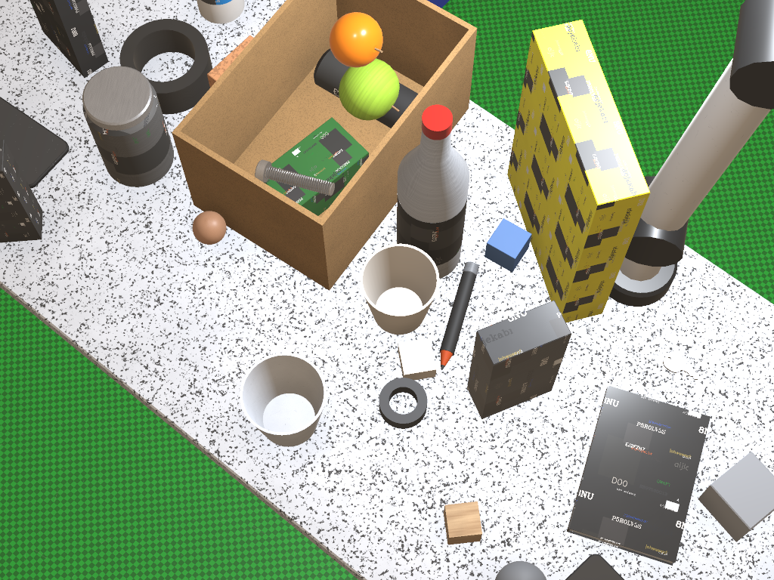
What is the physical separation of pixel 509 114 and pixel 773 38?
5.398ft

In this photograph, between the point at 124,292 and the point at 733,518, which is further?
the point at 124,292

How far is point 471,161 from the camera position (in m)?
1.56

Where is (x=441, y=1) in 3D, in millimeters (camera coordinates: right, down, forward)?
(116, -622, 2738)

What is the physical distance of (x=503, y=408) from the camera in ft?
4.66

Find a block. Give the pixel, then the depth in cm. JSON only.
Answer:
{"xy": [507, 245], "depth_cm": 146.9}

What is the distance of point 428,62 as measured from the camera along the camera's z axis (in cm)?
154.2

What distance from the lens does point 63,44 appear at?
5.162 ft

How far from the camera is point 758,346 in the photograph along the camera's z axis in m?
1.46

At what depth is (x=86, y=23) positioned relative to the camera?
152.9 centimetres

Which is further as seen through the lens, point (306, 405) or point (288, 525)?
point (288, 525)

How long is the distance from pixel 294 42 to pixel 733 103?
59.3 cm

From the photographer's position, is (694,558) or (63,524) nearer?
(694,558)

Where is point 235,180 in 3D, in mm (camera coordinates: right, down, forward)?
(-164, -119, 1378)

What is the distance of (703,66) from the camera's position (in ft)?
8.90

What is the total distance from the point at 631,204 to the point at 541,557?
0.40 metres

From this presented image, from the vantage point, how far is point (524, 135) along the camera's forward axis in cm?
141.3

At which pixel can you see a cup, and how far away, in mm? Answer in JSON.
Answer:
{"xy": [399, 286], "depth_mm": 1484}

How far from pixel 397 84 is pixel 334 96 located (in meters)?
0.13
